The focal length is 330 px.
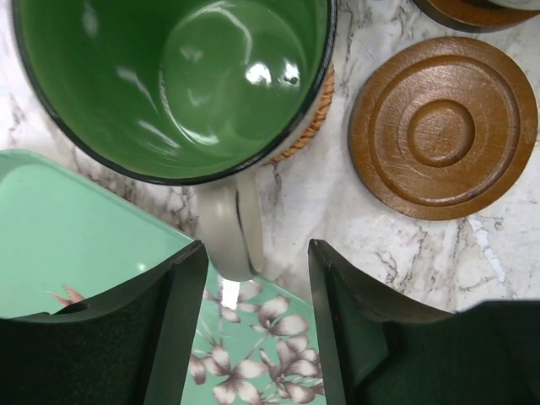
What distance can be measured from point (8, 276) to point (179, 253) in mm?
205

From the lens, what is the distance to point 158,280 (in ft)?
0.31

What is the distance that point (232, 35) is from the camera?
0.611 ft

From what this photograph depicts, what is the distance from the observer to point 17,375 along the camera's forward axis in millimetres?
41

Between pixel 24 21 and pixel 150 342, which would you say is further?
pixel 24 21

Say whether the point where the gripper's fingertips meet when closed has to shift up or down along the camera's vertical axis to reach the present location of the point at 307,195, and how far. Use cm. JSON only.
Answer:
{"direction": "up", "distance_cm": 2.6}

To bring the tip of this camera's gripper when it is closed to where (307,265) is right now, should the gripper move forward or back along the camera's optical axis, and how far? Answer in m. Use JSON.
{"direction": "forward", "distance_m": 0.082}

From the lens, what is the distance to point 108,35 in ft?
0.45

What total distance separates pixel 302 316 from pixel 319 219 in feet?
0.23

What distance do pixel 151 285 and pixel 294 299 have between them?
15.3cm

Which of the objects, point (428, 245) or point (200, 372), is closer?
point (428, 245)

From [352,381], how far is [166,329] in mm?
48

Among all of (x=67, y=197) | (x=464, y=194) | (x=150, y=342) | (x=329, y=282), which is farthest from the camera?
(x=67, y=197)

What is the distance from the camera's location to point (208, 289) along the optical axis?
0.770 feet

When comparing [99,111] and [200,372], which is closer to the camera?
[99,111]

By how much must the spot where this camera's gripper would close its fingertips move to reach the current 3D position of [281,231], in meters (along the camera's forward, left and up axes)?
(0.078, -0.013, 0.002)

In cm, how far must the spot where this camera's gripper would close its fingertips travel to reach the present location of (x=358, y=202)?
9.8

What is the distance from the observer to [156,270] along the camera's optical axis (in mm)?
106

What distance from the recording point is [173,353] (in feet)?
0.31

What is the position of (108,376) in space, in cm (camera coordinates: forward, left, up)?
(6.0, 3.0, -3.1)

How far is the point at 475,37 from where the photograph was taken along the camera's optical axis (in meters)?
0.20

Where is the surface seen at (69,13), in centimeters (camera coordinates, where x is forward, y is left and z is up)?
(11.6, 7.2, 6.8)

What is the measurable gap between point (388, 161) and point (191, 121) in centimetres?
12.1

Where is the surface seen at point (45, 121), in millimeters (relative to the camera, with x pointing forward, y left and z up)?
(226, 158, 59)

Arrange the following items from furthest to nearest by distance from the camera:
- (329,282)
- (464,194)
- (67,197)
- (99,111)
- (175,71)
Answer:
(67,197), (464,194), (175,71), (99,111), (329,282)

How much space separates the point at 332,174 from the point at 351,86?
0.06 metres

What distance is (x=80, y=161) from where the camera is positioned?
0.753 ft
